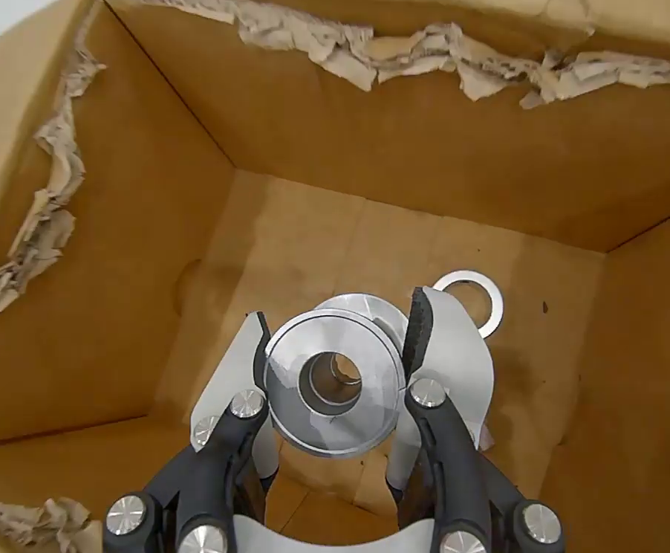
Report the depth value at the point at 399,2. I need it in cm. 12.8 cm
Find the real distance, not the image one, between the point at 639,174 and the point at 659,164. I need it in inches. 0.4 in
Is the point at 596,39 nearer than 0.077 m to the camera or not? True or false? false
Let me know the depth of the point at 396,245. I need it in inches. 10.7 in
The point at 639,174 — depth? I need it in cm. 16.1 cm
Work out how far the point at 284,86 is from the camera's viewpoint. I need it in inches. 7.3 in
